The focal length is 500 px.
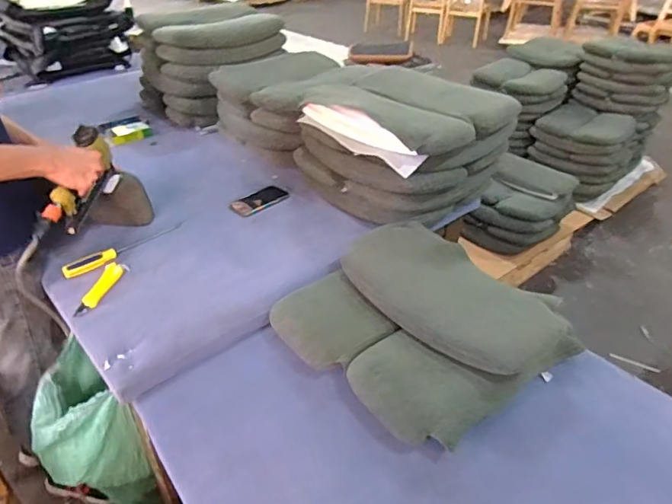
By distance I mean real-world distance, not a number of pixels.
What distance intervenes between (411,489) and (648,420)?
46.1cm

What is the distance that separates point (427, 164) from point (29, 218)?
0.878 meters

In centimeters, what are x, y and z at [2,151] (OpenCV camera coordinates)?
(-58.9, -17.7, 87.6)

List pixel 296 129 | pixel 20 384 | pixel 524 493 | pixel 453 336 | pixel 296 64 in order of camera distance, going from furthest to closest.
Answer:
1. pixel 296 64
2. pixel 296 129
3. pixel 20 384
4. pixel 453 336
5. pixel 524 493

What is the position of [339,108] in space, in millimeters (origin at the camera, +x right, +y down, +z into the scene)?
(8, -341, 1175)

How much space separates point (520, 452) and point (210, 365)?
0.567 m

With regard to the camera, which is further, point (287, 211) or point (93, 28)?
point (93, 28)

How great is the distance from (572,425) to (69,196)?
104.5cm

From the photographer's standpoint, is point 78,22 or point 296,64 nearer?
point 296,64

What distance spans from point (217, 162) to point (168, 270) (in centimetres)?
51.5

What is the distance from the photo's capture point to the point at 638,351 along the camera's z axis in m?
2.104

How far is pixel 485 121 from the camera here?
3.925ft

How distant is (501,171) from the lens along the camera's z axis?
2463mm

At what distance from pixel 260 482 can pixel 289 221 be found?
676mm

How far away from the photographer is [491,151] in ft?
4.270

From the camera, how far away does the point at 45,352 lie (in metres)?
1.176

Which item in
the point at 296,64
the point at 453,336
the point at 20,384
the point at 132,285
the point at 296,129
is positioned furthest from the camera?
the point at 296,64

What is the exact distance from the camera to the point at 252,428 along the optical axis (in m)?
0.842

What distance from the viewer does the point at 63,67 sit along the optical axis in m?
2.206

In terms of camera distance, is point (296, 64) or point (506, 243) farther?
point (506, 243)

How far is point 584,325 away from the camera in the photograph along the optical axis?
7.413 feet

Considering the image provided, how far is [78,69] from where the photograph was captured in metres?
2.254

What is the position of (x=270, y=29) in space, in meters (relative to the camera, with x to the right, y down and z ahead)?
(-0.248, -0.840, 1.867)
